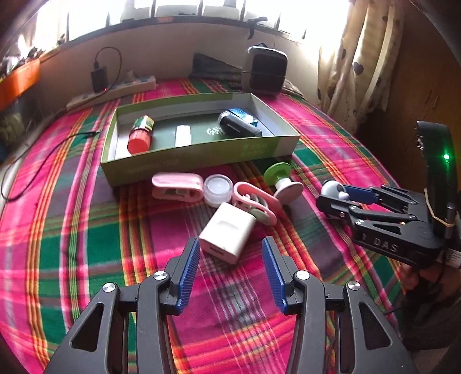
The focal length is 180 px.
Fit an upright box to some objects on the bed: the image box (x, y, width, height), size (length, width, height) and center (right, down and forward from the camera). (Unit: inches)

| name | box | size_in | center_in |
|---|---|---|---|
| pink plastic clip | [152, 172, 52, 31] | [1.9, 0.7, 0.9] | [-1.9, 0.1, 6.3] |
| green and pink suction holder | [263, 163, 40, 42] | [1.4, 1.1, 1.1] | [2.0, 0.0, 7.0] |

